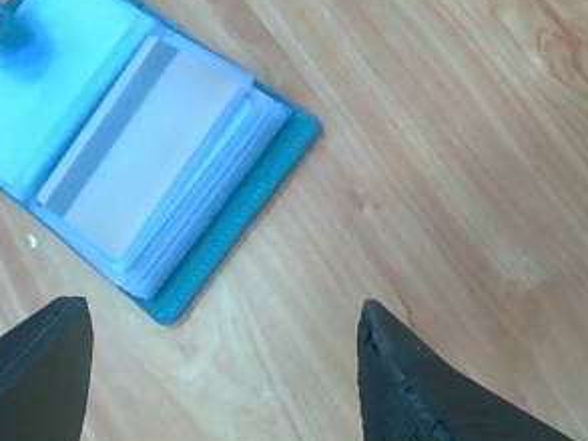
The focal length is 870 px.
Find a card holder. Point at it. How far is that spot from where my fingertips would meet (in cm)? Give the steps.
Where the fingertips would meet: pixel (214, 321), depth ~ 14.9 cm
Card holder: pixel (111, 123), depth ~ 36.2 cm
Ahead = object depth - fingertip depth = 36.2 - 14.9 = 21.3 cm
Right of the fingertips ~ -5.2 cm
Down from the fingertips ~ -5.5 cm
Straight-line distance = sqrt(ahead**2 + right**2 + down**2) = sqrt(21.3**2 + (-5.2)**2 + (-5.5)**2) = 22.6 cm
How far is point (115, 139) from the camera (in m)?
0.358
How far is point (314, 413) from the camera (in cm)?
33.1
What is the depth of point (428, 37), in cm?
35.2
